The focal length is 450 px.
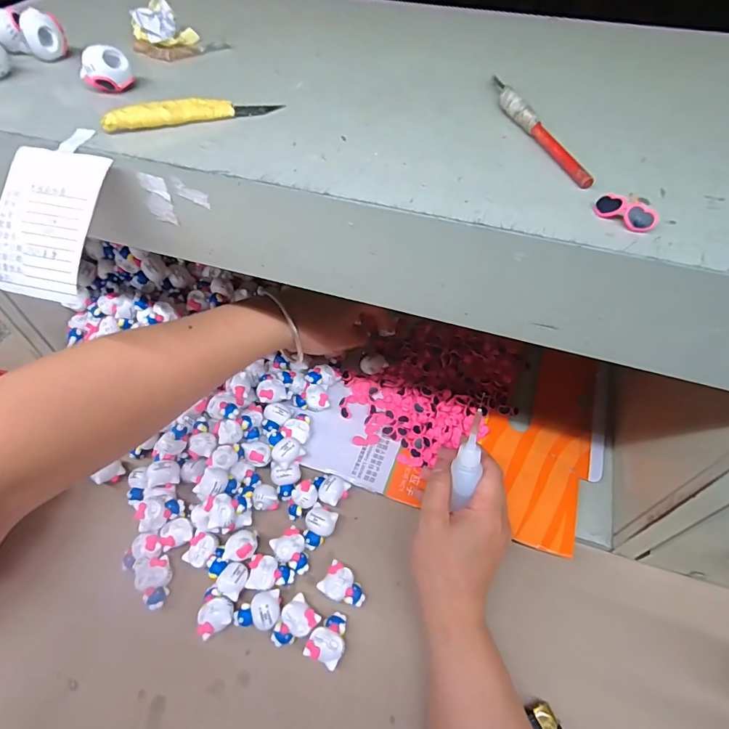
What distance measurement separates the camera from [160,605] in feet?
1.114

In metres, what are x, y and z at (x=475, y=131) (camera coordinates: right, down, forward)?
(0.057, -0.120, 0.230)

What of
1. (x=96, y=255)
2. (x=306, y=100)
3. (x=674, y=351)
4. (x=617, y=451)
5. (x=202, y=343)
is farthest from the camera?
(x=96, y=255)

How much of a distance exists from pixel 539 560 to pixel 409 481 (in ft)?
0.402

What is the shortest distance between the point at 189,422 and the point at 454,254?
293mm

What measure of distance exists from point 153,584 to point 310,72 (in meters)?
0.378

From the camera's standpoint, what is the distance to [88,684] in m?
0.315

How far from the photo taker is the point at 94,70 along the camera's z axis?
0.247m

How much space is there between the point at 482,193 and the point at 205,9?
30.6 cm

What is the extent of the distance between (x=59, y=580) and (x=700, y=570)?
50.3 centimetres

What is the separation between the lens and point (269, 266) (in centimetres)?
24.3

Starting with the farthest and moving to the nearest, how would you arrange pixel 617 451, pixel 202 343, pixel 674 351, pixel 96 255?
pixel 96 255, pixel 617 451, pixel 202 343, pixel 674 351

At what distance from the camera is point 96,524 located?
38.1 cm

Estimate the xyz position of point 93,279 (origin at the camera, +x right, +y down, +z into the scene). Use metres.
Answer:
(-0.276, -0.086, 0.454)

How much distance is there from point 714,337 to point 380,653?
298mm

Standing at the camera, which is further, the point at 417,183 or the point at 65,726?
the point at 65,726

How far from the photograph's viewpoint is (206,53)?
29.8 cm

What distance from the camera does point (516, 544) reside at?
1.210 ft

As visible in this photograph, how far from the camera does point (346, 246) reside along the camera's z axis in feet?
0.703

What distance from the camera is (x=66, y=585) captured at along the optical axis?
35.2cm

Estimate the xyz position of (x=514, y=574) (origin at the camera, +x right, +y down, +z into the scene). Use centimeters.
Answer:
(12.1, 17.0, 36.2)

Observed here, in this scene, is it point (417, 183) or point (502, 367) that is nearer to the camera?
point (417, 183)

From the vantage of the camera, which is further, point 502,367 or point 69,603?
point 502,367
